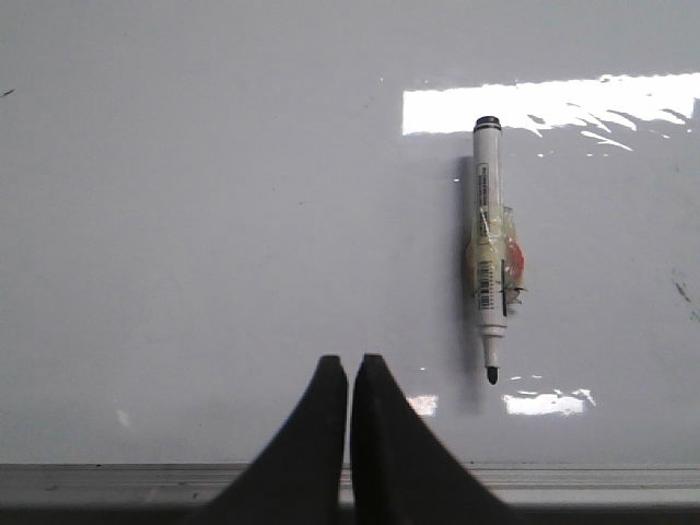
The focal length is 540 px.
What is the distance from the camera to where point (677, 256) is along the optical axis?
0.290 meters

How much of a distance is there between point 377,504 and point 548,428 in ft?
0.744

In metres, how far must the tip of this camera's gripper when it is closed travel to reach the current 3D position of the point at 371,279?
0.170

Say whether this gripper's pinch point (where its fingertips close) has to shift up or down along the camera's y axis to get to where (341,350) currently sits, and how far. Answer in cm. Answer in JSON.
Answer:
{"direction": "down", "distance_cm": 2.3}

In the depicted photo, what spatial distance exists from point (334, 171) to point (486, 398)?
0.145m

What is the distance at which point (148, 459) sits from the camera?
0.858ft

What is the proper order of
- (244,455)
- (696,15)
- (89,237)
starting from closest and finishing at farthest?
(244,455)
(89,237)
(696,15)

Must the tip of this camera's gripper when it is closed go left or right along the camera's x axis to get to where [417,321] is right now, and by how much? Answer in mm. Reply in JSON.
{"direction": "right", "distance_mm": 35}

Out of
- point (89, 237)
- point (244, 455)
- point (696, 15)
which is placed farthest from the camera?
point (696, 15)

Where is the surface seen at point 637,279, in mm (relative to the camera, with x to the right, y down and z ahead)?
(151, 20, 287)

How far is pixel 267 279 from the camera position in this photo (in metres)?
0.285

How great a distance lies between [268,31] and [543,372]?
24.7cm

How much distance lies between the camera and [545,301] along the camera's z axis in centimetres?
28.3

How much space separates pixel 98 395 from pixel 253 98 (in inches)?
7.03

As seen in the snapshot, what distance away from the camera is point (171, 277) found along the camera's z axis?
28.5cm

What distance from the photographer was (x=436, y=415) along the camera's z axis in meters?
0.268

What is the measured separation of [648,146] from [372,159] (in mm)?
155

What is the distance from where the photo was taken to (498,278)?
0.837 ft

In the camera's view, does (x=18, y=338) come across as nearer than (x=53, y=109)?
Yes

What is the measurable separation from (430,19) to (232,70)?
0.123 metres

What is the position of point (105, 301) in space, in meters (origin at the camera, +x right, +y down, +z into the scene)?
(-0.127, 0.031, 0.282)

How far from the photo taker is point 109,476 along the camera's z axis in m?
0.255

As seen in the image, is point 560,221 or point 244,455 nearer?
point 244,455

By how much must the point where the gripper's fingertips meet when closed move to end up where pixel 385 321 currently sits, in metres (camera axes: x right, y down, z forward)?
(0.019, 0.009, 0.163)

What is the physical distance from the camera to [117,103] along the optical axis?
314 mm

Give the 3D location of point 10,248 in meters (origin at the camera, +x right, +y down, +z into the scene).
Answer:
(-0.181, 0.004, 0.290)
